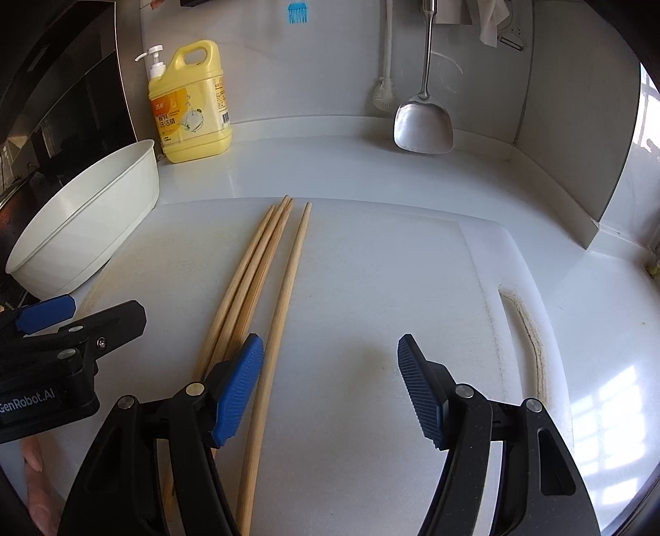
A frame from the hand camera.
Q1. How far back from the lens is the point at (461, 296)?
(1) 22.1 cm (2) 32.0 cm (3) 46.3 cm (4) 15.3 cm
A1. 4

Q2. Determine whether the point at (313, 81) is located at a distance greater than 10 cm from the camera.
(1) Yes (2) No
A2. 1

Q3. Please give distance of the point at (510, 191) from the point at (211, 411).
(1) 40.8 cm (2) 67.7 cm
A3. 1

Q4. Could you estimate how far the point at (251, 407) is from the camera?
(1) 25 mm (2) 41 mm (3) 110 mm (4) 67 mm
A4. 3

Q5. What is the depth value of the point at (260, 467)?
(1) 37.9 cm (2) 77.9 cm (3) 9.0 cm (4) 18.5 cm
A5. 3

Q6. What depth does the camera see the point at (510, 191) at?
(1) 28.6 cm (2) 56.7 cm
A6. 1

